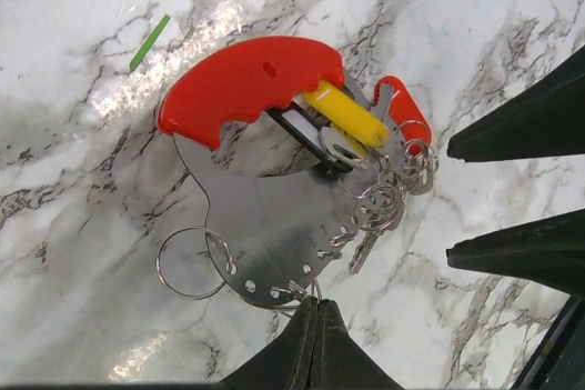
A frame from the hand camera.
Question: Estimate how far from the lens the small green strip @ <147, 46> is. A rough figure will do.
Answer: 0.17 m.

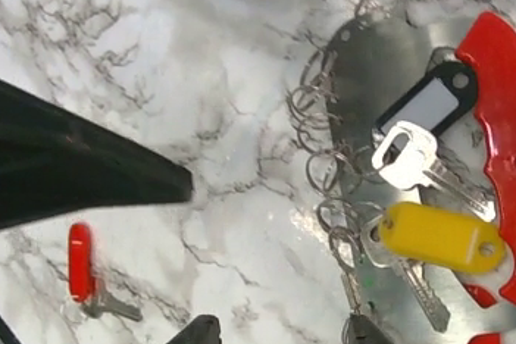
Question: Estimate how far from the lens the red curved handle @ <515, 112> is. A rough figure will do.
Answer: 0.22 m.

